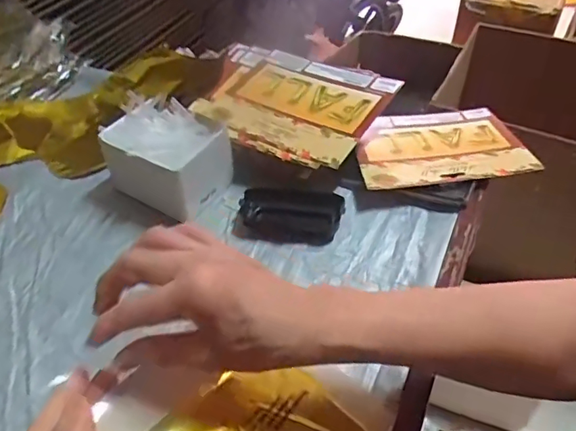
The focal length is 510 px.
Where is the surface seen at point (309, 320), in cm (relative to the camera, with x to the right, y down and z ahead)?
(1.3, 6.4, 31.5)

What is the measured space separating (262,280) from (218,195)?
0.293 meters

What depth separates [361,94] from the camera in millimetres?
614

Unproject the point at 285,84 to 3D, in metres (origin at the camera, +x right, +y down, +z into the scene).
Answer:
(-0.004, -0.165, 0.646)

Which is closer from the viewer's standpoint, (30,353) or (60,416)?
(60,416)

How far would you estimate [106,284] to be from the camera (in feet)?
1.118

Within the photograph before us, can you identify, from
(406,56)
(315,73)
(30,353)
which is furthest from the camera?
(406,56)

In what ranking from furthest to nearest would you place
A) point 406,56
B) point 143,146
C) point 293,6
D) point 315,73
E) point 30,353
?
point 406,56, point 293,6, point 315,73, point 143,146, point 30,353

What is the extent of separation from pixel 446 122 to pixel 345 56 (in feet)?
3.140

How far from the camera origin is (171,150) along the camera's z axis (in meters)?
0.550

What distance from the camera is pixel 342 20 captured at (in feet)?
4.875

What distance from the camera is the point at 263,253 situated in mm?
535

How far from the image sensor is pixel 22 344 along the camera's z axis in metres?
0.477

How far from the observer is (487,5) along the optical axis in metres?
1.378

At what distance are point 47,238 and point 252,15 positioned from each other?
3.129ft

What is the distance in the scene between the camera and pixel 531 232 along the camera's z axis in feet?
3.332

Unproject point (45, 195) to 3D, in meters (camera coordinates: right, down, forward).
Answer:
(-0.297, -0.025, 0.628)

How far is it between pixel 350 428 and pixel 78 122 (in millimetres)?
659

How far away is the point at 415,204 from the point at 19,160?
50.8 centimetres

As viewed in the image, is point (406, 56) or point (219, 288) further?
point (406, 56)

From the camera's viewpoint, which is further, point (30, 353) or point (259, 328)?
point (30, 353)

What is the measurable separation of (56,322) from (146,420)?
18.9 cm

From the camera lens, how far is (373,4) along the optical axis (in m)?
1.803
